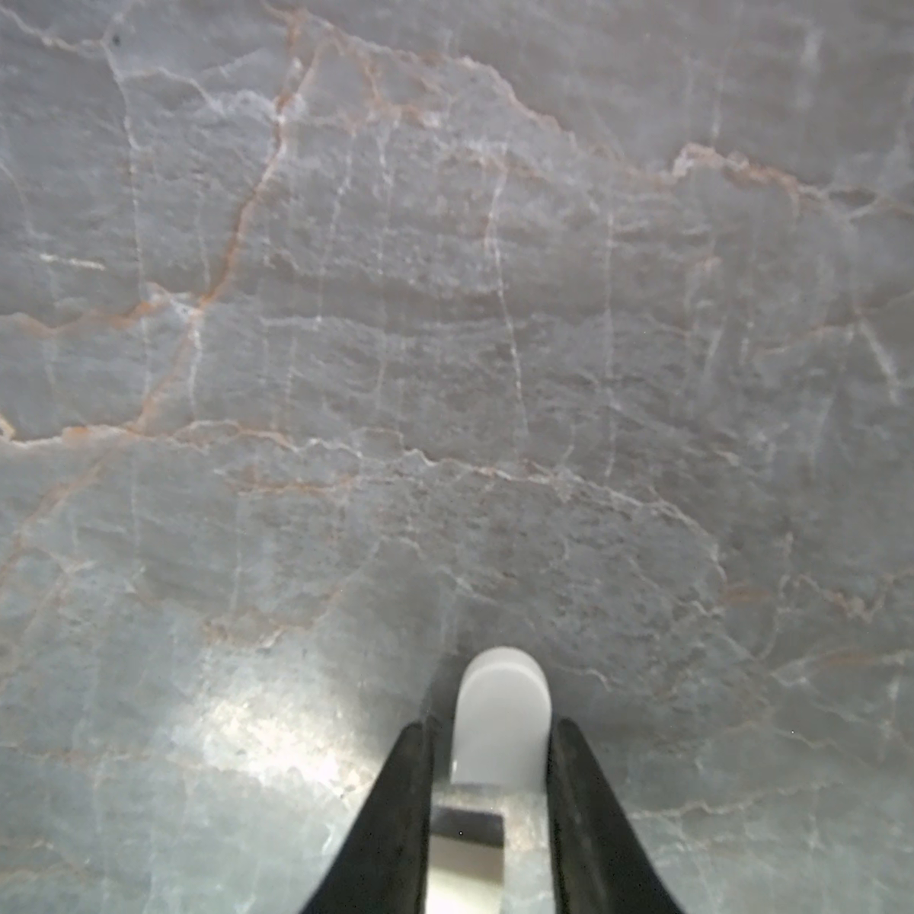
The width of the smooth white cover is 17 mm.
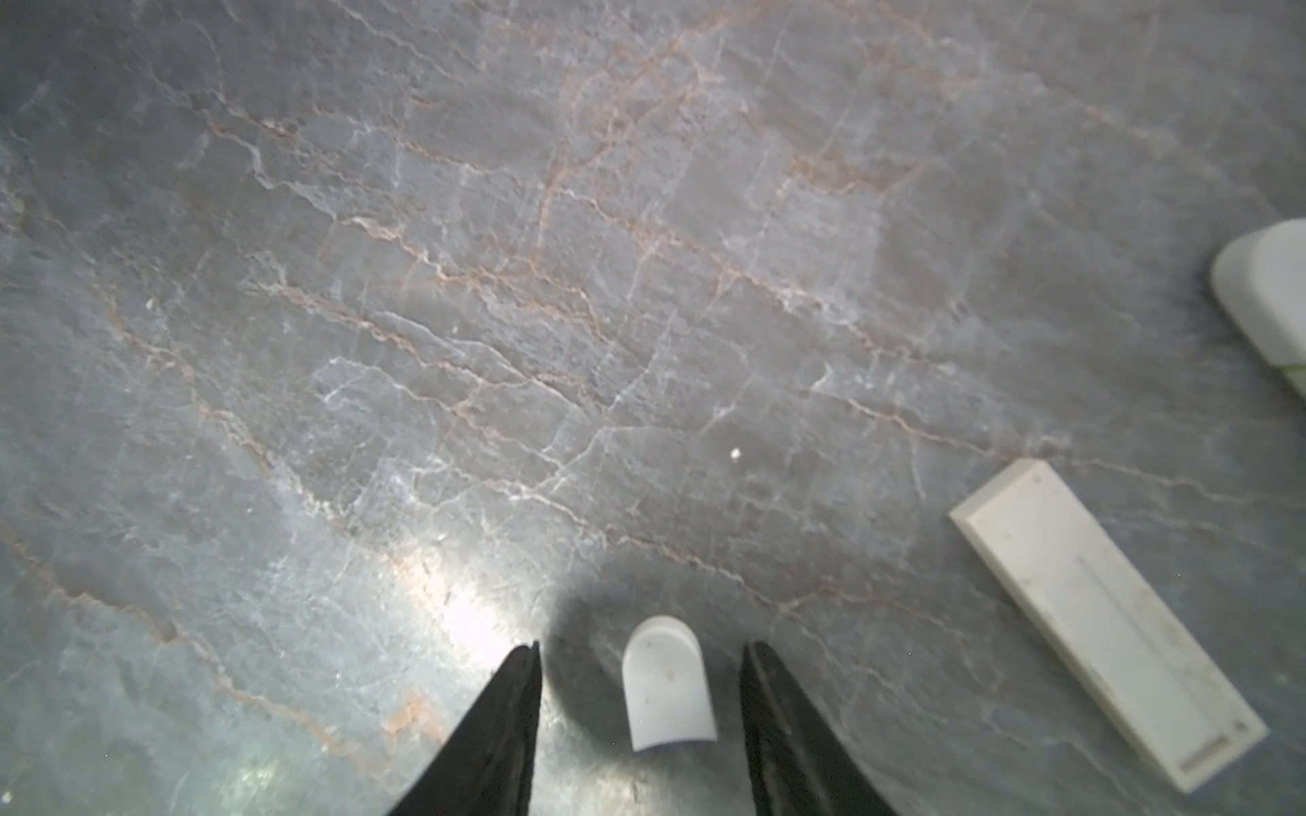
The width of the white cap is 17 mm.
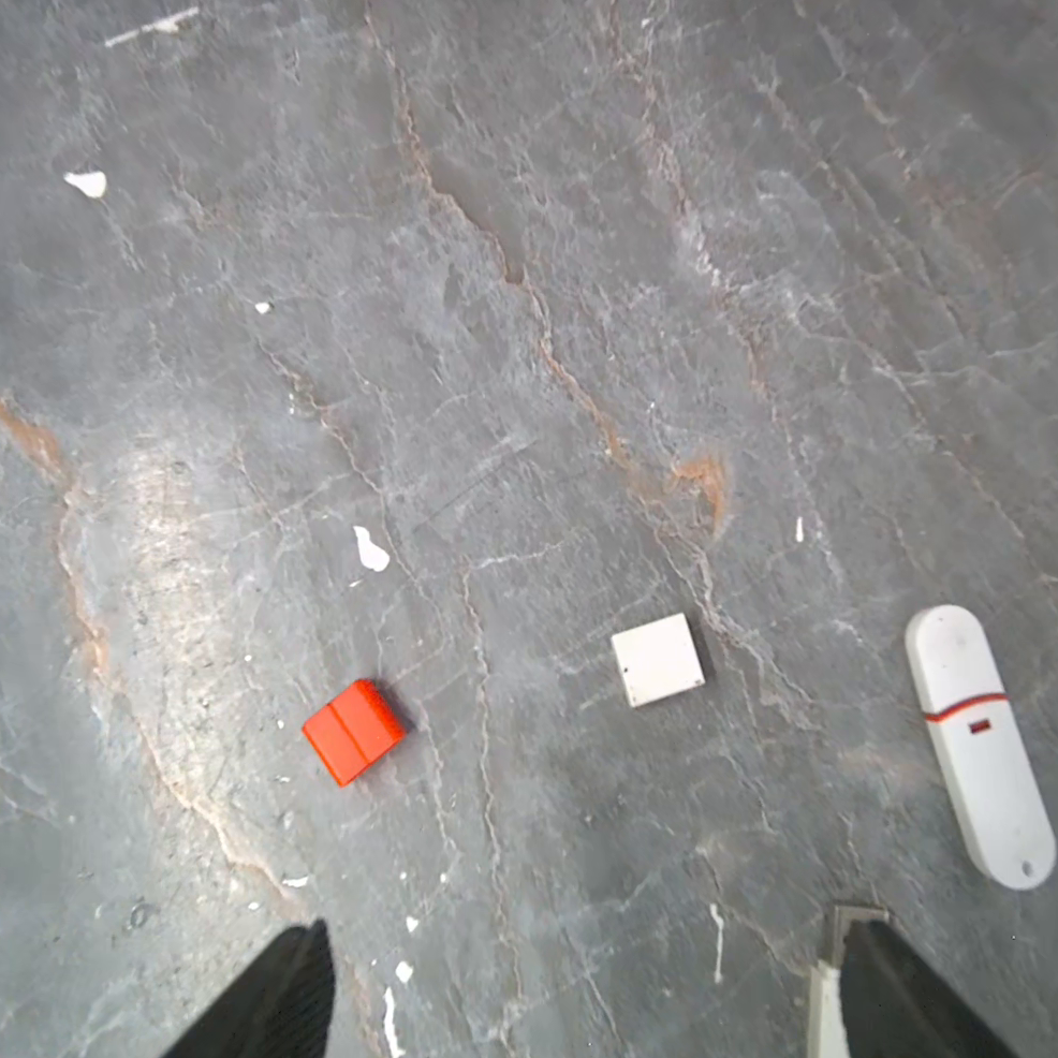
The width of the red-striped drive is 20 mm.
